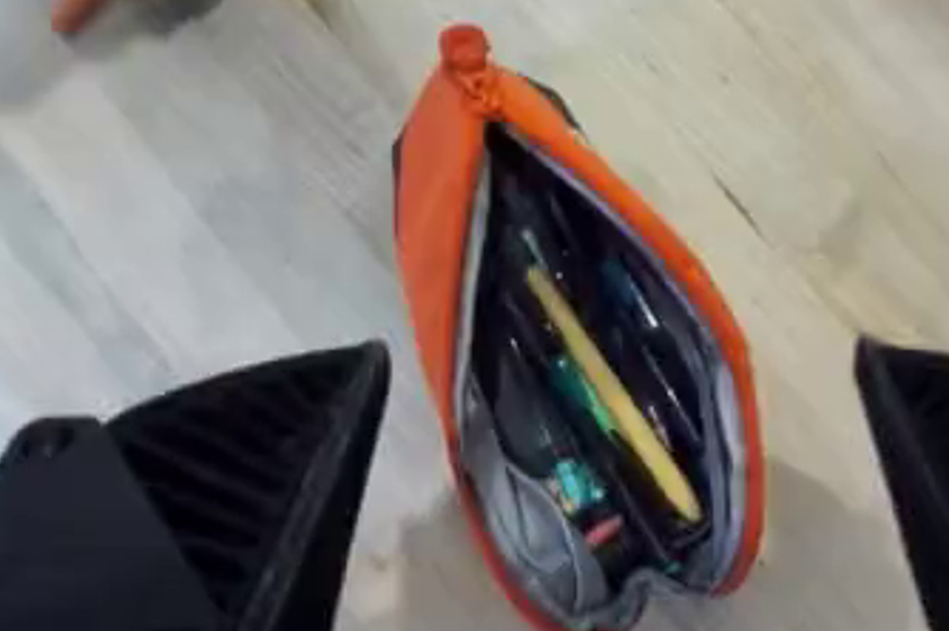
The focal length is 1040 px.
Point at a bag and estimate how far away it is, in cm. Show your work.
Pixel: (575, 322)
Edge pixels: (499, 67), (652, 591)
Apparent size = sqrt((652 - 499)^2 + (591 - 67)^2) = 546 px
Real size ≈ 20.0 cm
Depth = focal length * real size / apparent size = 1040 * 20.0 / 546 = 38.1 cm
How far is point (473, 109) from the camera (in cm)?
35.0
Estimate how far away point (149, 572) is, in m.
0.119
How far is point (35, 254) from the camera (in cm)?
42.8
